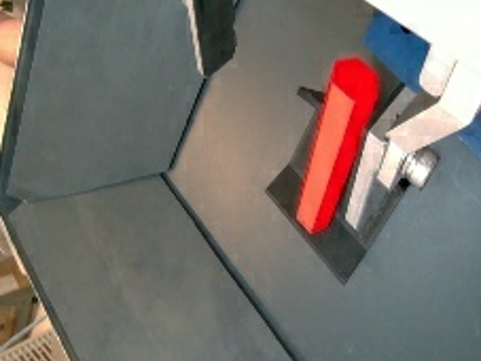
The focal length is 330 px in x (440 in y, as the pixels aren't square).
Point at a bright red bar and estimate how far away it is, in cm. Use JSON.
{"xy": [352, 90], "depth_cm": 24.9}
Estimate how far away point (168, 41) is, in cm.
42.9
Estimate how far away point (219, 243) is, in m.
0.48
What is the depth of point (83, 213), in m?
0.49
